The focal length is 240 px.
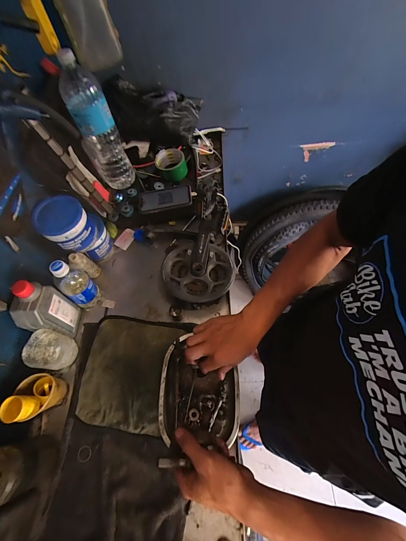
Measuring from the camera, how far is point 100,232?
0.604 meters

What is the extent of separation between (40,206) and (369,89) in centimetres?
102.3

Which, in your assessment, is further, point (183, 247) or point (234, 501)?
point (183, 247)

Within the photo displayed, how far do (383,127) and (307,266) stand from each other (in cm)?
85.7

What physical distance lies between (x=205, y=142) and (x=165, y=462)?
3.001 feet

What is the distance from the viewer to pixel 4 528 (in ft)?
1.158

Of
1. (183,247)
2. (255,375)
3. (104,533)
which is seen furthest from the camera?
(255,375)

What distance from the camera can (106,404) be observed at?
496mm

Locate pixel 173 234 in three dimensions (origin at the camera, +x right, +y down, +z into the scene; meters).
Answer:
(-0.082, -0.100, 0.658)

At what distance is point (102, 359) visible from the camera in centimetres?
53.2

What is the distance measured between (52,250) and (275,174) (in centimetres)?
91.9

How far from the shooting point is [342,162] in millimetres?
1015

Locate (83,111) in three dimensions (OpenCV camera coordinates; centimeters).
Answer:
(-27.0, -35.8, 53.8)

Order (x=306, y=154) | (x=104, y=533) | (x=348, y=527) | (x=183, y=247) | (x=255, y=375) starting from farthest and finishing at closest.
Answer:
(x=255, y=375), (x=306, y=154), (x=183, y=247), (x=104, y=533), (x=348, y=527)

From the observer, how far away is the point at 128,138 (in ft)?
2.462

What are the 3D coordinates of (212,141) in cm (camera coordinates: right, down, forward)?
(3.5, -46.9, 87.0)

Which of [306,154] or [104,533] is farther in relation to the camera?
[306,154]

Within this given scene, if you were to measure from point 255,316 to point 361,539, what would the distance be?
0.287m

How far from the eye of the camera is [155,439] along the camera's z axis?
0.464m

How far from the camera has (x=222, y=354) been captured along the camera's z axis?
41.4 cm

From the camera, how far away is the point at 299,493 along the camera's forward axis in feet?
3.417

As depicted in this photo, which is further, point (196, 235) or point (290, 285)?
point (196, 235)

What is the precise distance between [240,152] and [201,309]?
67.0 cm
